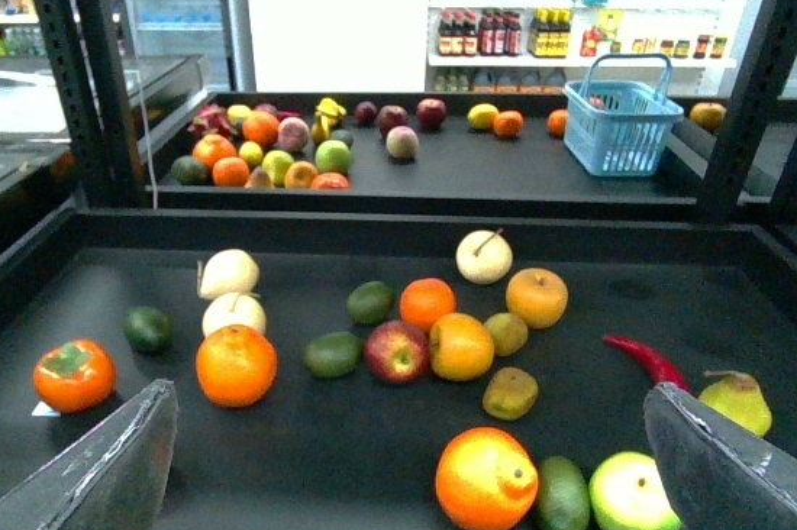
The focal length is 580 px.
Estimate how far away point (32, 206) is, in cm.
100.3
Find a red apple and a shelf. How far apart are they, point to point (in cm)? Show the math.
Red apple: pixel (396, 348), depth ≈ 71.7 cm
Shelf: pixel (332, 464), depth ≈ 63.3 cm
Difference across the image ≈ 13.9 cm
Depth difference = 71.7 − 63.3 = 8.4 cm
Distance = √(difference across the image² + depth difference²) = √(13.9² + 8.4²) = 16.2 cm
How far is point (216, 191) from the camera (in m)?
1.141
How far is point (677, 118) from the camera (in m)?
1.356
